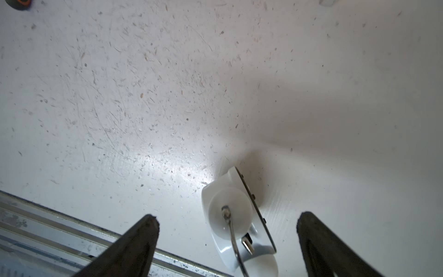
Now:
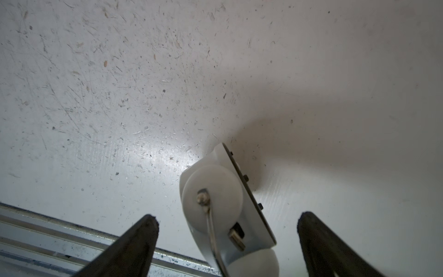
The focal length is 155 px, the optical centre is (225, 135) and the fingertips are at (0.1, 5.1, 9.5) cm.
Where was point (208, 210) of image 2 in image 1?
[229, 222]
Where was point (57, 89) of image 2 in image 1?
[100, 113]
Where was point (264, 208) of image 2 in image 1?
[267, 222]
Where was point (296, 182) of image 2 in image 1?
[294, 201]
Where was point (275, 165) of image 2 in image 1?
[276, 186]
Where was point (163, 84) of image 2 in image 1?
[187, 114]
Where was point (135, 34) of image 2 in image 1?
[168, 74]
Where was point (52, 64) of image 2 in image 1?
[98, 94]
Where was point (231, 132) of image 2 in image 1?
[241, 156]
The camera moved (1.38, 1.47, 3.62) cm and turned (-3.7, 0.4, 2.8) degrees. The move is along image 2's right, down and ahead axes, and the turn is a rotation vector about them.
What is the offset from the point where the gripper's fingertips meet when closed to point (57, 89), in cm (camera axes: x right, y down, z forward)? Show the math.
Same point in image 1: (100, 113)
Lens distortion: small
With the camera's turn undone = (100, 113) rotated by (3.7, -0.4, -2.8) degrees = (96, 109)
Parallax in x = 96 − 57 = 39 px
Pixels from centre = 96 − 225 = -129 px
Depth = (focal length × move right − pixels from centre × move ahead) / parallax = (155 × 1.38 − (-129) × 3.62) / 39 = (213.9 − (-466.98)) / 39 = 680.88 / 39 = 17.5 cm
Right of the camera ≈ -19.0 cm
Down from the camera ≈ -4.8 cm
From the fingertips = (right, down, depth) − fingertips = (-19.0, -4.8, 17.5) − (0.1, 5.1, 9.5) = (-19.1, -9.9, 8.0) cm
Would the fingertips close on that exact spot? no
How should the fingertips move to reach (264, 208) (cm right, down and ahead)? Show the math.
Same point in image 1: (267, 222)
Lens distortion: small
With the camera's turn undone = (267, 222) rotated by (3.7, -0.4, -2.8) degrees = (268, 207)
Parallax in x = 268 − 264 = 4 px, too small to triangulate
Estimated depth ≈ 18.6 cm
Right of the camera ≈ 4.8 cm
Down from the camera ≈ 8.2 cm
From the fingertips = (right, down, depth) − fingertips = (4.8, 8.2, 18.6) − (0.1, 5.1, 9.5) = (4.7, 3.1, 9.1) cm
Would the fingertips close on that exact spot? no
